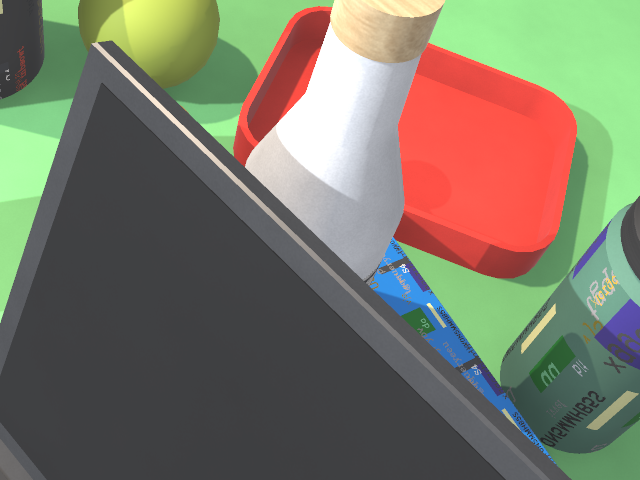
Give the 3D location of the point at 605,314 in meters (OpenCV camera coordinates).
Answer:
(0.116, 0.030, 0.356)

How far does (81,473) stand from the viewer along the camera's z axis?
1.108 ft

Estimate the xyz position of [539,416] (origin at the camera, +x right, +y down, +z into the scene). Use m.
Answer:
(0.104, 0.084, 0.417)

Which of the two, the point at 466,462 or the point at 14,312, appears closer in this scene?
the point at 466,462

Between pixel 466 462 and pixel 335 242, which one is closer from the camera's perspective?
pixel 466 462

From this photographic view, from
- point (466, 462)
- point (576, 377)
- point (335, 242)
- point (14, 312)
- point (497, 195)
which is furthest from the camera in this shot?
point (497, 195)

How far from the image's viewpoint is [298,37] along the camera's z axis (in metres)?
0.557

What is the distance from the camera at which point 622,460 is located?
439mm

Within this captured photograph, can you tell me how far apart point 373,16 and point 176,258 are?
9.4 centimetres

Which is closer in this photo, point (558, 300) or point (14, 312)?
point (14, 312)

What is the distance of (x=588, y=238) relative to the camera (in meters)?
0.521

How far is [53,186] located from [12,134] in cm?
19.8

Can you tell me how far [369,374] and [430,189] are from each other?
28.8 cm

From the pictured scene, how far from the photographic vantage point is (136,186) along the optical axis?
27.2cm

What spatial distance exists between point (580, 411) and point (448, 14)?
32.2 cm

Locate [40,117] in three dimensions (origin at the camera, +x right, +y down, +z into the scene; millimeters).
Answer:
(-155, -68, 487)

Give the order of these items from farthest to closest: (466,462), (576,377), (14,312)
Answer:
(576,377), (14,312), (466,462)

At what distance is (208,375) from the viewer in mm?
277

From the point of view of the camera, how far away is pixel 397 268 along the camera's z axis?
16.78 inches

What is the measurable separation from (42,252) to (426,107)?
0.998 ft

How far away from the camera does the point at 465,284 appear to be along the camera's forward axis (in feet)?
1.582

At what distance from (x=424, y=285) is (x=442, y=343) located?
0.104ft

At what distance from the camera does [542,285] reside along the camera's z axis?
493 mm
